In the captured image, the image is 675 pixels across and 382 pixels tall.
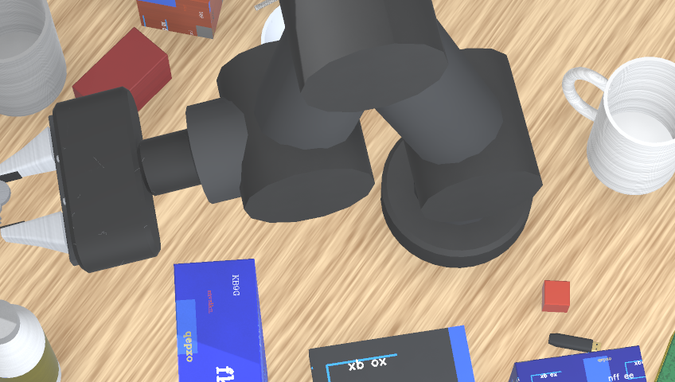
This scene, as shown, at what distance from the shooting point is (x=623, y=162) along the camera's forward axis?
149.5 cm

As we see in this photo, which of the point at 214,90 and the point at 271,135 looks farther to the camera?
the point at 214,90

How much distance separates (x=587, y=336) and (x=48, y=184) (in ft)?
1.491

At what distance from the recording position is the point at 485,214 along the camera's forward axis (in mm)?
1445

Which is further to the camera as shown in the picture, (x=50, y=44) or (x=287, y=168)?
(x=50, y=44)

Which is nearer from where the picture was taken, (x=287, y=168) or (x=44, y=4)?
(x=287, y=168)

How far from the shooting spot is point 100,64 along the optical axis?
60.51 inches

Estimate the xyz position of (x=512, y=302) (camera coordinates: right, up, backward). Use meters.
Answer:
(0.140, -0.089, -1.516)

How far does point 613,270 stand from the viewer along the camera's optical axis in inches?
60.05

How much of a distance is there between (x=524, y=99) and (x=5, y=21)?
1.435ft

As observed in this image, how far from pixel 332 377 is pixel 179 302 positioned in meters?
0.274

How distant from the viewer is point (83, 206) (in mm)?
1320

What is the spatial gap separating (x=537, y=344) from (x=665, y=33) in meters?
0.298

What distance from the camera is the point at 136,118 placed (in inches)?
53.85

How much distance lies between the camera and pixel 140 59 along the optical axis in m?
1.539

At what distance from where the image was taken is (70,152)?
133.8 cm

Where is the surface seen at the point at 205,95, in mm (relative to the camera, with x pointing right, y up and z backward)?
(-110, 80, -1580)
